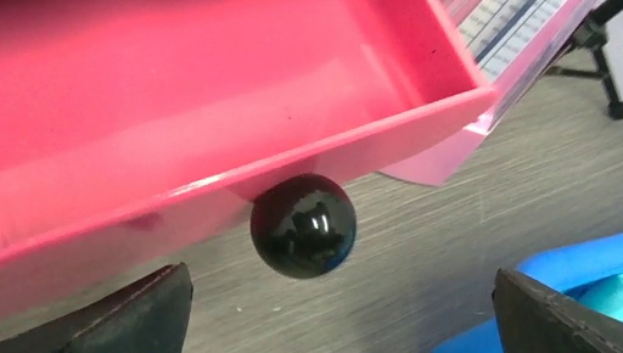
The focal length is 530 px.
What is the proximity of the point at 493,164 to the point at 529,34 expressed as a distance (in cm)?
15.1

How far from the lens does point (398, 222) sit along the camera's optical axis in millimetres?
351

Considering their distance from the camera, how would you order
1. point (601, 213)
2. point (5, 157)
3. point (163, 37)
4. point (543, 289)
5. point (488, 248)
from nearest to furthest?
1. point (543, 289)
2. point (5, 157)
3. point (163, 37)
4. point (488, 248)
5. point (601, 213)

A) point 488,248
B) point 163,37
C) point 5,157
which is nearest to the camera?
point 5,157

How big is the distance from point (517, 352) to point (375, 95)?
0.362ft

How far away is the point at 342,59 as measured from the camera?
203mm

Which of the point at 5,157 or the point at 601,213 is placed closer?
the point at 5,157

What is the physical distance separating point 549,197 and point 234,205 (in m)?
0.346

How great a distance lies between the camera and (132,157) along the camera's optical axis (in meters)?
0.160

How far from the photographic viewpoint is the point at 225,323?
28.2 centimetres

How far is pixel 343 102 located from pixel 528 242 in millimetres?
258

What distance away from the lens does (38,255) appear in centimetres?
11.4

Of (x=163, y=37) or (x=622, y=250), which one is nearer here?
(x=163, y=37)

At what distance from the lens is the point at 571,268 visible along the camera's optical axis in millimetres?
220

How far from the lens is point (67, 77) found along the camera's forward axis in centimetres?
15.9

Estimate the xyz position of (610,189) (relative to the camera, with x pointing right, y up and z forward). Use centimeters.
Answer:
(26.8, -1.1, 45.1)

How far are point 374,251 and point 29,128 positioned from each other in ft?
0.742

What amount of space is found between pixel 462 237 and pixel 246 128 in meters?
0.237

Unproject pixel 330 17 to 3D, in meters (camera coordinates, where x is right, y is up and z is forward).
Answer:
(0.008, 0.061, 0.208)

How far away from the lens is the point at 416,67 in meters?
0.204

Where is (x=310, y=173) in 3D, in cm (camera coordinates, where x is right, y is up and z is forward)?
(0.0, 0.1, 15.3)

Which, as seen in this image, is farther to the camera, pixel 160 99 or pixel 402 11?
pixel 402 11

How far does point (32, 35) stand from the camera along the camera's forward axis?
15.8 cm
